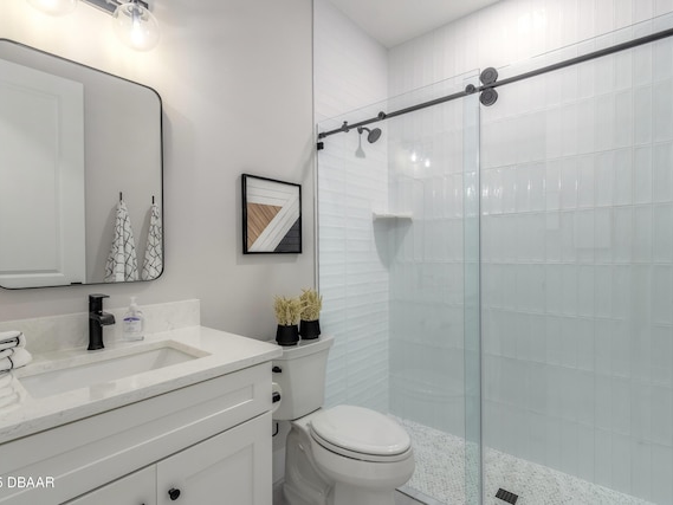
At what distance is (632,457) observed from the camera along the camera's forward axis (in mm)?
1696

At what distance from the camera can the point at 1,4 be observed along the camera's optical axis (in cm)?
110

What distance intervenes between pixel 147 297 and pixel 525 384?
6.29ft

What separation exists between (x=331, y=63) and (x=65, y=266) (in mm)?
1845

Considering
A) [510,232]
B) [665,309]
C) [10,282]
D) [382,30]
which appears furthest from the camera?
[382,30]

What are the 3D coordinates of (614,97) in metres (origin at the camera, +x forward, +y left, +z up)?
(1.72, -1.32, 0.74)

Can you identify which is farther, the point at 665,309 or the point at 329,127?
the point at 329,127

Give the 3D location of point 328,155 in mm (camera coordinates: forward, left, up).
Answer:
(2170, 49, 582)

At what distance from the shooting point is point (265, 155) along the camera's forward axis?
1.86 metres

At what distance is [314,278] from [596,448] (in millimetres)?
1679

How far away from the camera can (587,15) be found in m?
1.92

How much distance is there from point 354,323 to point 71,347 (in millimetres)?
1430

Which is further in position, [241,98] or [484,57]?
[484,57]

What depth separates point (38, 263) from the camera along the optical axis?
3.77 ft

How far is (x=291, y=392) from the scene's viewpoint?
1.60m

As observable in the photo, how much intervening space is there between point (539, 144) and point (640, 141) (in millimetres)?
413

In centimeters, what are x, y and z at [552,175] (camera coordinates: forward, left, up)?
(189, -113, 40)

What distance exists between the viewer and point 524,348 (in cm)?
195

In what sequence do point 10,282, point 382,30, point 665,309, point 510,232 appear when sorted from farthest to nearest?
point 382,30
point 510,232
point 665,309
point 10,282

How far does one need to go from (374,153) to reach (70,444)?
1.93m

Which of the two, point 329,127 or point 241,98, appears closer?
point 241,98

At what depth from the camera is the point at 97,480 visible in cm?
79

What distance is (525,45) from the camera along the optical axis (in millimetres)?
2129
